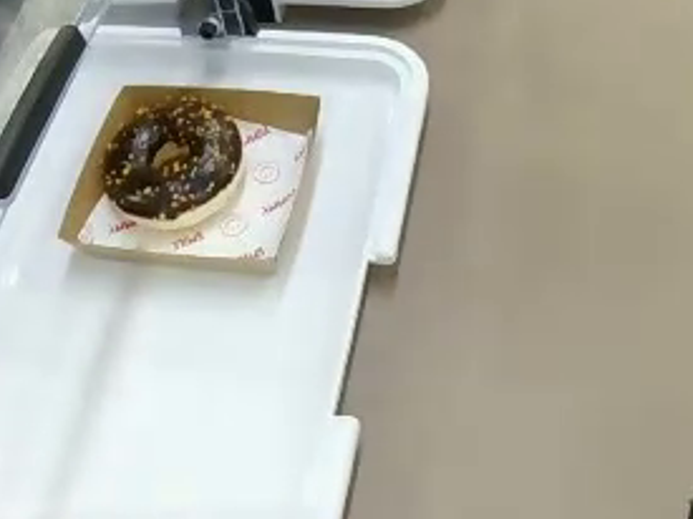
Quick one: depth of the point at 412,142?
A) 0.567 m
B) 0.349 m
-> A
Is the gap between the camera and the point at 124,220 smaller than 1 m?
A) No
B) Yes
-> B
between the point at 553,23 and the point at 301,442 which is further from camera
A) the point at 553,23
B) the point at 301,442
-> A
